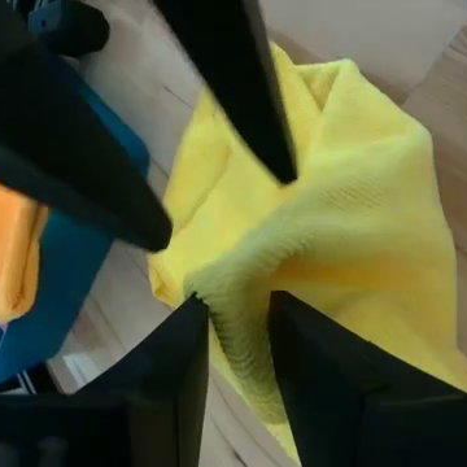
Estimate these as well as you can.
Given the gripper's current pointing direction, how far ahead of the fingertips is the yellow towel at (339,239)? About 0.022m.
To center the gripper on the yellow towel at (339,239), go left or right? Looks like right.
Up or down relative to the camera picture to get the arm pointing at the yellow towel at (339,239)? Up, in the image.
